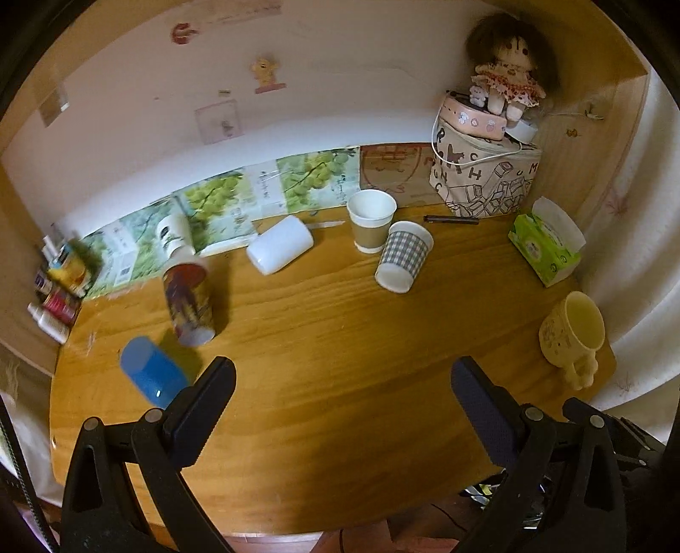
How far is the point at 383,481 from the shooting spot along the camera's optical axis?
234 mm

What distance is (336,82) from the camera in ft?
1.089

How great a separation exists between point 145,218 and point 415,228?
52.3 centimetres

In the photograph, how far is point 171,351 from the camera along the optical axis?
1.099 ft

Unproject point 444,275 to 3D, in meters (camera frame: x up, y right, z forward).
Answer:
(0.015, 0.164, 0.391)

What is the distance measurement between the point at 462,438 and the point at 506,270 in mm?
290

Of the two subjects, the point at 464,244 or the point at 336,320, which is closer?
the point at 336,320

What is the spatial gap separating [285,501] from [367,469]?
106 mm

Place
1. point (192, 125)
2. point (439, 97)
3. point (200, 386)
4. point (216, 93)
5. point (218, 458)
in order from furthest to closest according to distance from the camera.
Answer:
point (439, 97) → point (192, 125) → point (216, 93) → point (218, 458) → point (200, 386)

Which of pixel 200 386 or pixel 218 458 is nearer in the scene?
pixel 200 386

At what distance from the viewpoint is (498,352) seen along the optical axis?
312 mm

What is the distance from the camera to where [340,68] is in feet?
1.024

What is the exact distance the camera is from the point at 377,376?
12.18 inches

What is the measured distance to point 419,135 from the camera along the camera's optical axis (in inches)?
17.46

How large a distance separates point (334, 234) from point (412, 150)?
24.5 cm

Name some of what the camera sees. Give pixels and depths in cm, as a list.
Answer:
- blue cup [151,377]: 25.8 cm
- white cup [281,250]: 38.2 cm
- upright brown-sleeved paper cup [370,221]: 36.0 cm
- wooden desk [340,340]: 33.9 cm
- checked paper cup [404,257]: 34.2 cm
- printed cup [189,304]: 30.8 cm

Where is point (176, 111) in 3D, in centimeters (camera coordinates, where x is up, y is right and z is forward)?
(28.1, -26.6, 29.0)

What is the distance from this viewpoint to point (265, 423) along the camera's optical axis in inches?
10.99
